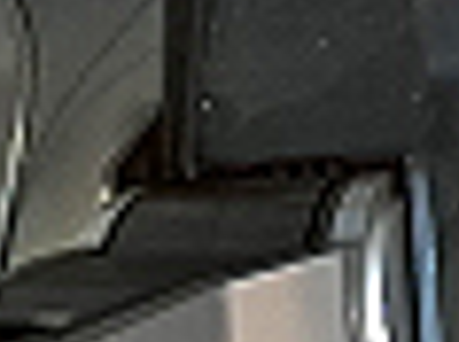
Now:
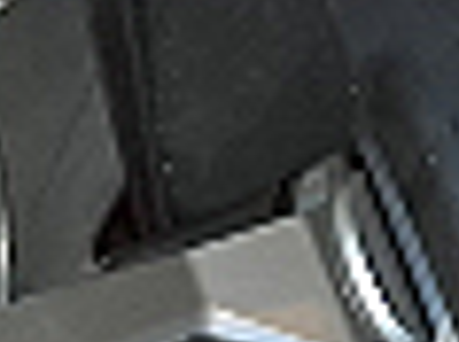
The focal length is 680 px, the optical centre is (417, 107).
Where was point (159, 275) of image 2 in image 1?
[196, 315]
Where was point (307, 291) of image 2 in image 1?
[323, 334]
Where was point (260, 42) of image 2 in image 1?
[333, 11]
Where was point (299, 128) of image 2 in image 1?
[348, 114]
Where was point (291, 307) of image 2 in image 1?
out of view
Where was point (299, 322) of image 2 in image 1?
out of view
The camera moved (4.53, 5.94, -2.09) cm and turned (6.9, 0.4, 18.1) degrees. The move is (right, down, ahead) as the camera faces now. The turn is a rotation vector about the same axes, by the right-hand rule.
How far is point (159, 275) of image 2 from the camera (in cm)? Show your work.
In image 1: (196, 315)
Lens distortion: small
Without the rotation = (196, 315) rotated by (-6.9, -0.4, -18.1) degrees = (272, 471)
Disparity in y = 471 - 275 = 196 px
Pixels from centre = 471 - 107 = 364 px
Depth = (focal length * move down - pixels from centre * move ahead) / disparity = (680 * 5.94 - 364 * (-2.09)) / 196 = (4039.2 - (-760.76)) / 196 = 4799.96 / 196 = 24.5 cm
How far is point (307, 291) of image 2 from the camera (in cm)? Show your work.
In image 1: (323, 334)
Lens distortion: small
Without the rotation = (323, 334) rotated by (-6.9, -0.4, -18.1) degrees = (406, 448)
Disparity in y = 448 - 291 = 157 px
Pixels from centre = 448 - 107 = 341 px
Depth = (focal length * move down - pixels from centre * move ahead) / disparity = (680 * 5.94 - 341 * (-2.09)) / 157 = (4039.2 - (-712.69)) / 157 = 4751.89 / 157 = 30.3 cm
